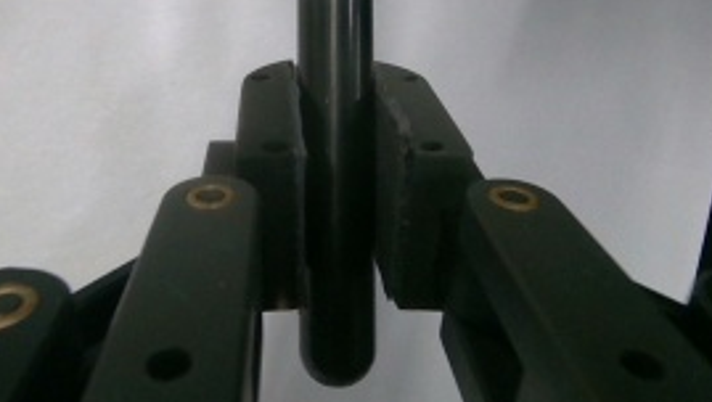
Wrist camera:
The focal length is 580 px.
What distance separates the surface at x=591, y=257 from the camera, in mm? Just the number.
Answer:
72
What distance separates the surface at x=522, y=249 from the camera, in mm? Just the number.
Answer:
72
What distance separates the surface at x=408, y=83 from the camera, in mm? Just the number.
Answer:
110
